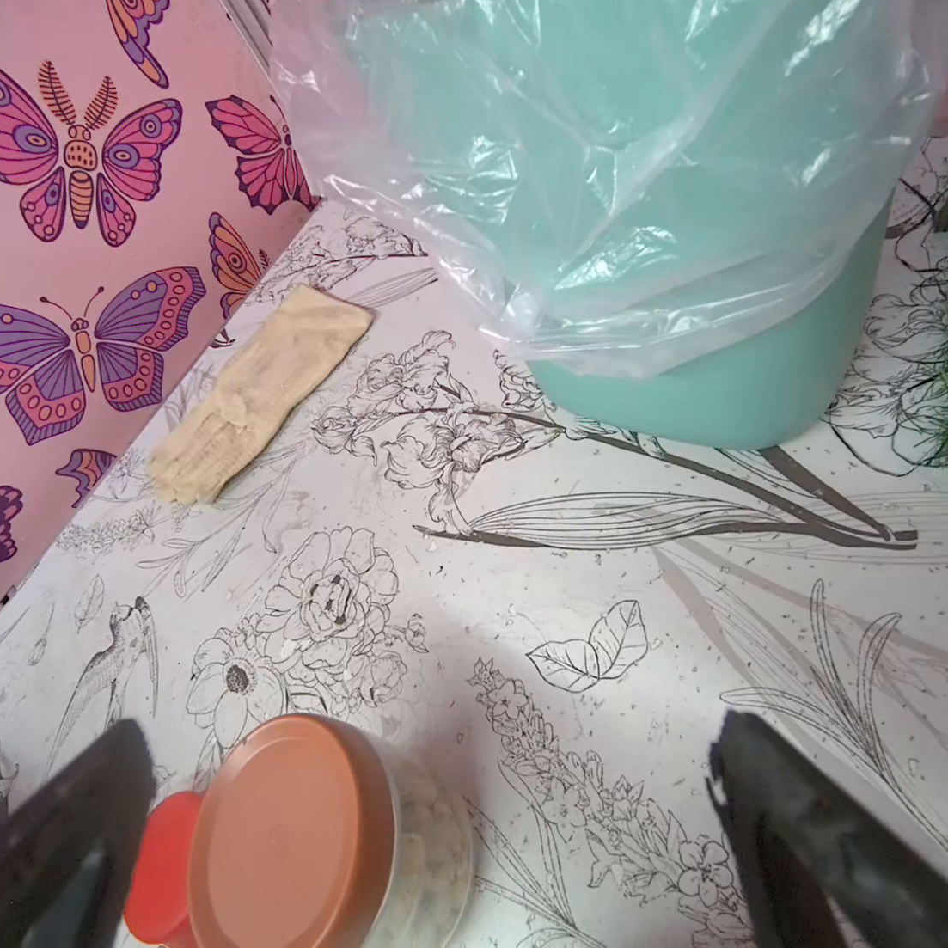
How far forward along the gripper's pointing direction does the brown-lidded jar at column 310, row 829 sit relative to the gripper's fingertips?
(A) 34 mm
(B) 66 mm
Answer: (B) 66 mm
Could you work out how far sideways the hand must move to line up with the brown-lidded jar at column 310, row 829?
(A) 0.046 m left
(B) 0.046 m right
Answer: (A) 0.046 m left
